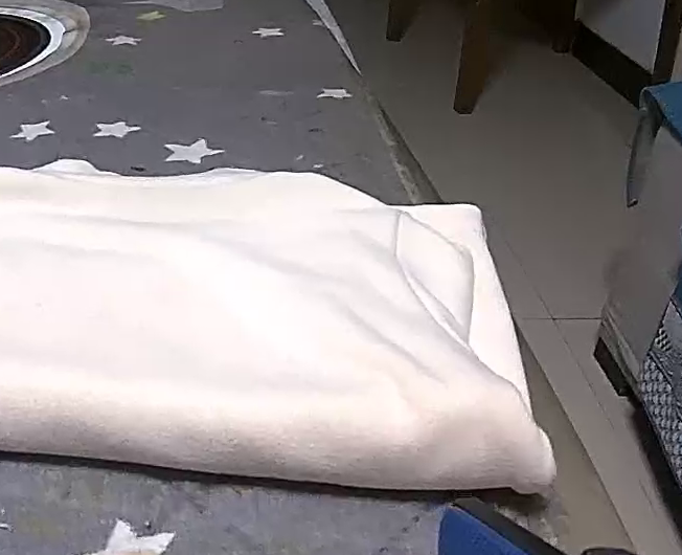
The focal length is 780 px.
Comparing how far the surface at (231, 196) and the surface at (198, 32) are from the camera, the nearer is the surface at (231, 196).
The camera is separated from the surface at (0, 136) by 40.0 centimetres.
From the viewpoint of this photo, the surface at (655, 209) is 116.1 centimetres away.
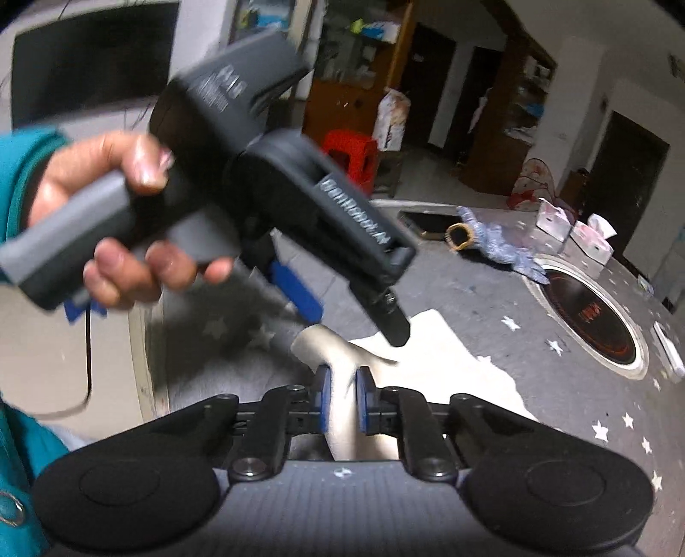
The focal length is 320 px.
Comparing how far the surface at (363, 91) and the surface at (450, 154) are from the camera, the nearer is the surface at (363, 91).
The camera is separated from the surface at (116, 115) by 125.1 centimetres.
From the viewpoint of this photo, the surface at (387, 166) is 231.2 centimetres away.
